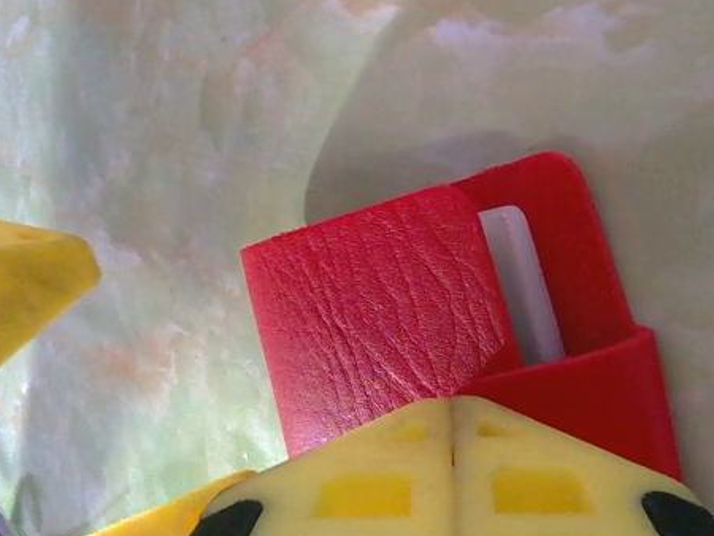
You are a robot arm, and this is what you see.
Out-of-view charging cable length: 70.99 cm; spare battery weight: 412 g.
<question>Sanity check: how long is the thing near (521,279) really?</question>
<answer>approx. 25 mm</answer>
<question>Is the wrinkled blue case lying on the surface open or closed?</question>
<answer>The wrinkled case is red, not blue, and it is partly open, with a white piece showing inside.</answer>
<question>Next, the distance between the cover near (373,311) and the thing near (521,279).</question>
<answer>approx. 29 mm</answer>
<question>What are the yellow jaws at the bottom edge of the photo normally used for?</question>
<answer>They are normally used for gripping and holding objects.</answer>
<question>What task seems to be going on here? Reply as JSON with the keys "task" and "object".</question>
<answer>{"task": "picking up or handling an item on a surface", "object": "red leather-like case"}</answer>
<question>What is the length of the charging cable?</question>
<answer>The charging cable is 70.99 cm long.</answer>
